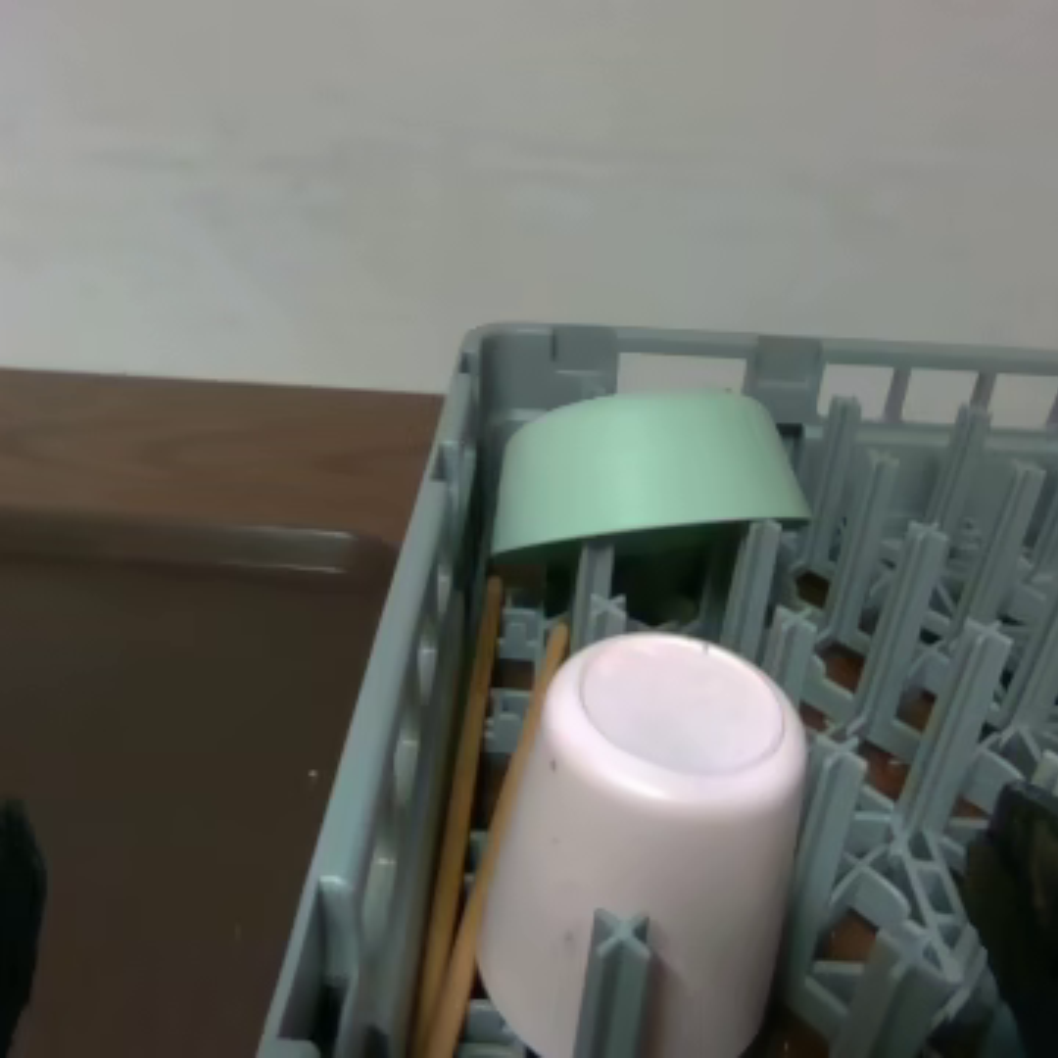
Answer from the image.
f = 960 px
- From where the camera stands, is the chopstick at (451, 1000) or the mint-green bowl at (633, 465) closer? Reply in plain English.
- The chopstick, I think.
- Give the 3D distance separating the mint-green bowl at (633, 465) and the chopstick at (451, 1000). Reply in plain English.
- Roughly 6.5 in in a straight line.
